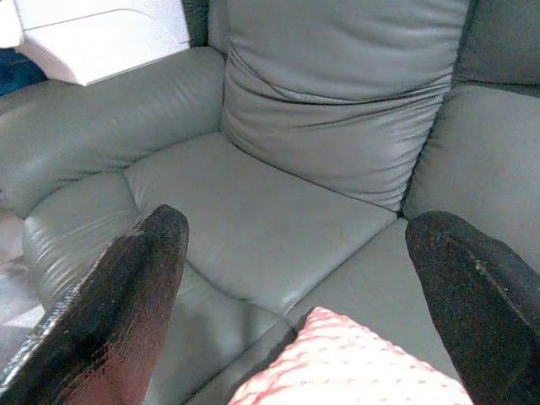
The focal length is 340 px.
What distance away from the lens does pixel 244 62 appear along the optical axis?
2.490 ft

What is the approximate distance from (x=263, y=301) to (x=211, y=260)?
4.84 inches

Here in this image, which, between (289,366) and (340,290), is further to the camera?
(340,290)

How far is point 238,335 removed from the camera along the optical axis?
0.468 m

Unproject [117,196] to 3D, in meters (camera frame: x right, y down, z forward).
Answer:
(-0.328, -0.010, 0.748)

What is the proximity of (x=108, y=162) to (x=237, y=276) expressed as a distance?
47.3 centimetres

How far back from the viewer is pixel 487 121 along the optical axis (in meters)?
0.514

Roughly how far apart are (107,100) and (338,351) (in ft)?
2.517

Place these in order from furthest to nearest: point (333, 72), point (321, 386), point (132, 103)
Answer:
point (132, 103) > point (333, 72) > point (321, 386)

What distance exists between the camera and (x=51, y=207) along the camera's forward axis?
0.724 metres

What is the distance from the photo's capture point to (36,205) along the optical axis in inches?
29.42

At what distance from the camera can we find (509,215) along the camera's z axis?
0.478m

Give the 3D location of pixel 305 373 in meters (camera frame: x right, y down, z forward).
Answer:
(0.035, 0.161, 0.322)

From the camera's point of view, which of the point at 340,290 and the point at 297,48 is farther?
the point at 297,48

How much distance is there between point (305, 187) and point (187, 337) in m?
0.364

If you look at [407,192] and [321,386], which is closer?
[321,386]

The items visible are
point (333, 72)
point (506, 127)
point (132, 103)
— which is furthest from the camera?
point (132, 103)

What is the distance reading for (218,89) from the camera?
36.45 inches

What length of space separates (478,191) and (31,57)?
45.06 inches

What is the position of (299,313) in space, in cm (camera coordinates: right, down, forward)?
(4.3, 16.0, 49.1)

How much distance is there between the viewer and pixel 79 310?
58mm

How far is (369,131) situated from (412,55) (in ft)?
0.458

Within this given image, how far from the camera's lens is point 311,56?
0.621 meters
